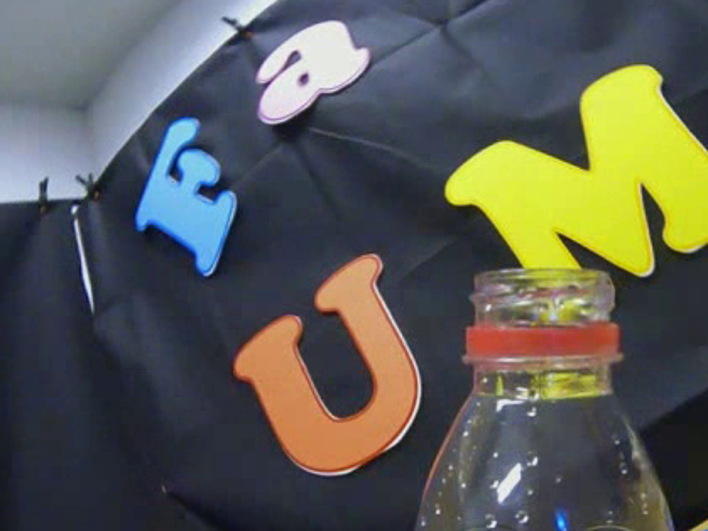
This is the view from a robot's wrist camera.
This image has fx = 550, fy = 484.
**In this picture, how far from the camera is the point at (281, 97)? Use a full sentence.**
By my estimate, the point at (281, 97) is 0.930 metres from the camera.

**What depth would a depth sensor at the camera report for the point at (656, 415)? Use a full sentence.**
The camera is separated from the point at (656, 415) by 0.497 metres.

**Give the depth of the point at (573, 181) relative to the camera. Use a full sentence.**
In this image, the depth of the point at (573, 181) is roughly 0.622 metres.

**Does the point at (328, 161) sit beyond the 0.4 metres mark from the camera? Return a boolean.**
True

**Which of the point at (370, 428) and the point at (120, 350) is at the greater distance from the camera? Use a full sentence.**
Measured from the camera, the farther of the point at (370, 428) and the point at (120, 350) is the point at (120, 350).

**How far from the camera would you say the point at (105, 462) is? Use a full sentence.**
From where the picture was taken, the point at (105, 462) is about 0.771 metres away.

